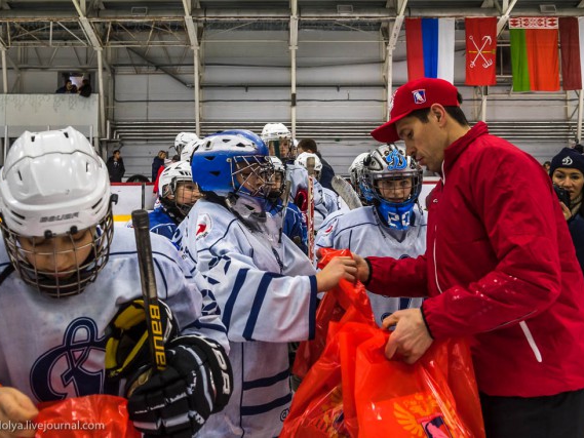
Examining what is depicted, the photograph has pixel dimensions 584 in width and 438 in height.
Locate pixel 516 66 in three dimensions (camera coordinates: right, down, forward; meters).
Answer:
(4.72, -3.22, 11.57)

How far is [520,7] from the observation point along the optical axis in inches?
490

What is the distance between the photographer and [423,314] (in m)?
1.33

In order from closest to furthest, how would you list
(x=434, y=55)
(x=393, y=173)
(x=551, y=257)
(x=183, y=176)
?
(x=551, y=257)
(x=393, y=173)
(x=183, y=176)
(x=434, y=55)

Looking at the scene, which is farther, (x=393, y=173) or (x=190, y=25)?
(x=190, y=25)

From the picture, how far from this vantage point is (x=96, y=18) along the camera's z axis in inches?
458

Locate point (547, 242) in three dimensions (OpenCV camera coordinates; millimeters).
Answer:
(577, 53, 1244)

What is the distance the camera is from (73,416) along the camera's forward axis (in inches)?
39.2

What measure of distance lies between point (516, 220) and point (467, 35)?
11418mm

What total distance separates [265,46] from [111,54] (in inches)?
155

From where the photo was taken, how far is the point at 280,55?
1390cm

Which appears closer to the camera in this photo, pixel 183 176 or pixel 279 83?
pixel 183 176

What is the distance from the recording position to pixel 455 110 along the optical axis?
5.06 feet

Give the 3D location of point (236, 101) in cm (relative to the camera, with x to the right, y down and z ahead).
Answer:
(-140, -299, 1381)

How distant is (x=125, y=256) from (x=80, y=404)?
1.03 ft

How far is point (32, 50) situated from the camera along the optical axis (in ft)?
45.9

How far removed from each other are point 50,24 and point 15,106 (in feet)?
6.73

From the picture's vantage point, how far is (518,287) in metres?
1.23

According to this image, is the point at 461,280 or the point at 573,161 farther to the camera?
the point at 573,161

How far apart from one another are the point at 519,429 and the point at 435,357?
0.92 ft

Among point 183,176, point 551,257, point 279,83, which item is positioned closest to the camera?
point 551,257

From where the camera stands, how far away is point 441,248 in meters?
1.46

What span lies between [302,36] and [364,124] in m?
2.74
